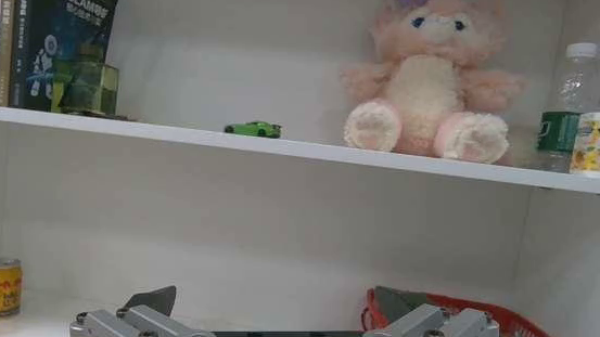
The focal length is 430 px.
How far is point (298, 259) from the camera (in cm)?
77.5
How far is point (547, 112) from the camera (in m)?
0.591
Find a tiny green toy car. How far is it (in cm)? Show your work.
Pixel: (256, 128)
Opposite edges: (227, 125), (280, 131)
Apparent span = sqrt((280 - 227)**2 + (131 - 125)**2) = 53 px
True span ~ 7.8 cm
Distance = focal length * true span / apparent span = 430 * 7.8 / 53 = 63.3 cm
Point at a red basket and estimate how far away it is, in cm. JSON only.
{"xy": [511, 323], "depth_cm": 69.4}
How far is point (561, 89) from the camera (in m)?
0.579
